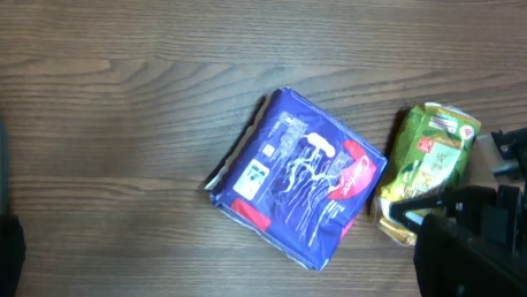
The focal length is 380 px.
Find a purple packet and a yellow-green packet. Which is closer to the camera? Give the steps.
Purple packet: at (292, 185), depth ≈ 33.7 cm
Yellow-green packet: at (437, 130), depth ≈ 37.2 cm
Comparison: 33.7 < 37.2
Answer: purple packet
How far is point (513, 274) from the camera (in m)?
0.064
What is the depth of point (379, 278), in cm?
39.4
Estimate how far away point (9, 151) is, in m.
0.385
